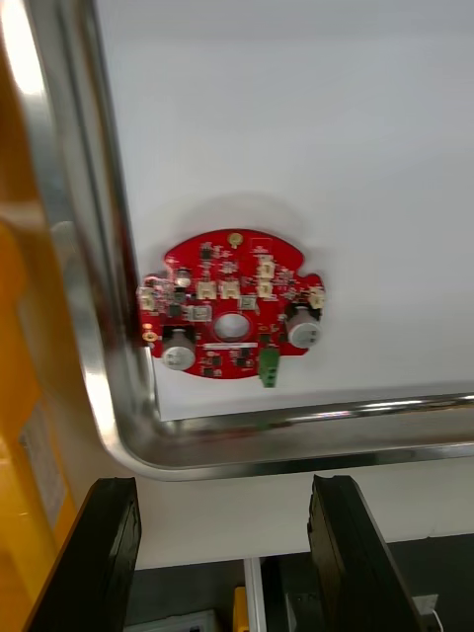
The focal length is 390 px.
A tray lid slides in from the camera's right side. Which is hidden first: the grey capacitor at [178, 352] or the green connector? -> the green connector
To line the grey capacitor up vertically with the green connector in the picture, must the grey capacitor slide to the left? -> no
